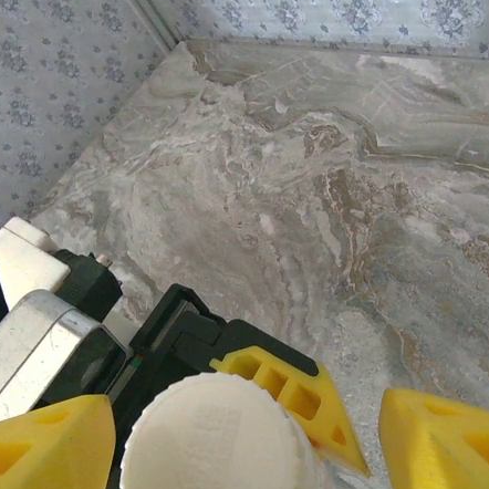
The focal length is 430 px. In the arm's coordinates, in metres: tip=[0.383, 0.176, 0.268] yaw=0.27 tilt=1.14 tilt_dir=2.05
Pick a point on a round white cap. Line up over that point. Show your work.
Round white cap: at (214, 447)
Spot straight below the gripper: (246, 411)
Error right in the image ≈ -0.007 m
Error up in the image ≈ -0.007 m
Image right, in the arm's axes = (cos(yaw), sin(yaw)) = (cos(0.27), sin(0.27)) = (0.964, 0.267)
Image up, in the arm's axes = (-sin(yaw), cos(yaw)) = (-0.267, 0.964)
Move = error right × image right + error up × image up = -0.007 × (0.964, 0.267) + (-0.007) × (-0.267, 0.964) = (-0.005, -0.009) m
Target = tip + move = (0.383, 0.176) + (-0.005, -0.009) = (0.378, 0.167) m
Length of the move = √((-0.005)² + (-0.009)²) = 0.010 m
Lined up before the move (within 0.02 m)? 0.010 < 0.02, so yes
